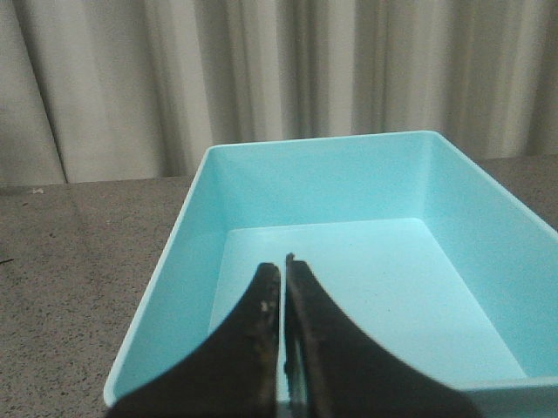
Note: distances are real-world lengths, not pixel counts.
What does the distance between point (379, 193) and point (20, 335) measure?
1.172 feet

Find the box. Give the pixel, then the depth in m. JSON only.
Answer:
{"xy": [314, 178], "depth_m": 0.454}

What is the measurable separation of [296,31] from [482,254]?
0.392 meters

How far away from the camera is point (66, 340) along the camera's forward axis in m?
0.347

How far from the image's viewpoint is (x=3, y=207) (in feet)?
1.903

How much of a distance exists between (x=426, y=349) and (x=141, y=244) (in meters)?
0.312

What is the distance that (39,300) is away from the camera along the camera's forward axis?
39.6 cm

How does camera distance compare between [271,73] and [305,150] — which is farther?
[271,73]

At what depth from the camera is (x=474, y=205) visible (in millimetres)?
348

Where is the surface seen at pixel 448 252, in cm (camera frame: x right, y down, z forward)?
(15.7, 5.7, 40.2)

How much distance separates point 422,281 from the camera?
37.8 centimetres

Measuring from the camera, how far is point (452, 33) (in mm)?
589

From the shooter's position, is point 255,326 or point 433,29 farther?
point 433,29

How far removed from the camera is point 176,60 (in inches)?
23.19

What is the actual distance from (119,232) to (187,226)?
0.223 m

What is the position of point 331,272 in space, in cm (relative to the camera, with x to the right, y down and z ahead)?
(4.8, 7.5, 39.8)

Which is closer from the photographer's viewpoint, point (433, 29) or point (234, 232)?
point (234, 232)

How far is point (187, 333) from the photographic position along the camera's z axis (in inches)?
11.05
